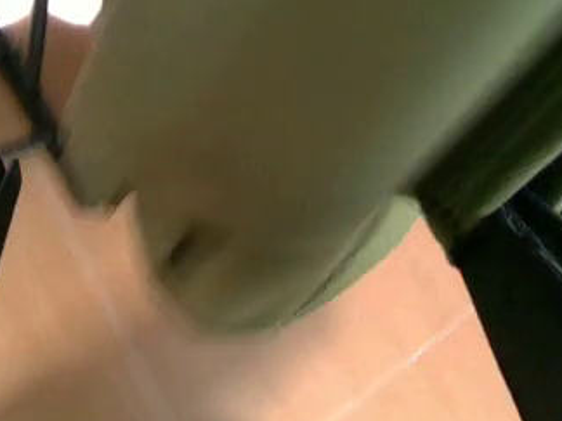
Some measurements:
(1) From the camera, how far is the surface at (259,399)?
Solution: Depth: 80 centimeters.
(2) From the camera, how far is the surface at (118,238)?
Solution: Depth: 81 centimeters.
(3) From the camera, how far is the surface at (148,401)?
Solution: Depth: 73 centimeters.
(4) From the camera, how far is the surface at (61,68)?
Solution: Depth: 88 centimeters.
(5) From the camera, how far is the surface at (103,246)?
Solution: Depth: 79 centimeters.
